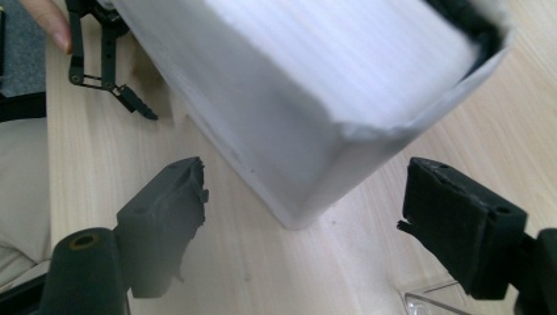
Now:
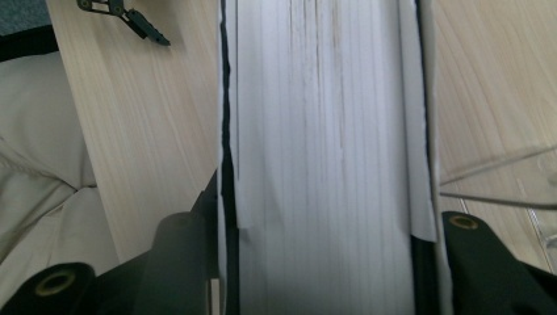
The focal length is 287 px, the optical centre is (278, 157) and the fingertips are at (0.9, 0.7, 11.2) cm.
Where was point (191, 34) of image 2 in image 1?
[180, 111]
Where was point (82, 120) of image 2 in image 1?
[51, 191]
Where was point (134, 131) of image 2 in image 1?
[105, 206]
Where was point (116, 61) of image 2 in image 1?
[101, 131]
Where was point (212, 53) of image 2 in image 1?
[199, 129]
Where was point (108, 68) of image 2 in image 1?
[92, 139]
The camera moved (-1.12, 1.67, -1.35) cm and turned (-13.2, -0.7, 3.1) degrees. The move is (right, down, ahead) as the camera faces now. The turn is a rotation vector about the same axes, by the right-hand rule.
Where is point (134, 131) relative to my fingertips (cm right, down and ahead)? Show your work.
Match in image 1: (105, 206)
Lens distortion: small
Corrected for the turn = (105, 206) rotated by (13.2, 0.7, -3.1) degrees = (114, 148)
Parallax in x = 114 - 134 = -20 px
Pixels from centre = 114 - 278 = -164 px
Depth = (focal length * move right - pixels from centre * move ahead) / parallax = (287 * (-1.12) - (-164) * (-1.35)) / (-20) = (-321.44 - 221.4) / (-20) = -542.84 / (-20) = 27.1 cm
Right of the camera = (x - centre x) * depth / focal length = (134 - 278) * 27.1 / 287 = -13.6 cm
Down from the camera = (y - centre y) * depth / focal length = (131 - 157) * 27.1 / 287 = -2.5 cm
Offset = (right, down, depth) - fingertips = (-13.6, -2.5, 27.1) - (0.9, 0.7, 11.2) = (-14.5, -3.2, 15.9) cm
Is that point where the fingertips would close? no
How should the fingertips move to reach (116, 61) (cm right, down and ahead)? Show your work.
Match in image 1: (101, 131)
Lens distortion: small
Corrected for the turn = (101, 131) rotated by (13.2, 0.7, -3.1) degrees = (95, 72)
Parallax in x = 95 - 116 = -21 px
Pixels from centre = 95 - 278 = -183 px
Depth = (focal length * move right - pixels from centre * move ahead) / parallax = (287 * (-1.12) - (-183) * (-1.35)) / (-21) = (-321.44 - 247.05) / (-21) = -568.49 / (-21) = 27.1 cm
Right of the camera ~ -15.5 cm
Down from the camera ~ -9.2 cm
Offset = (right, down, depth) - fingertips = (-15.5, -9.2, 27.1) - (0.9, 0.7, 11.2) = (-16.4, -9.9, 15.9) cm
Is that point where the fingertips would close? no
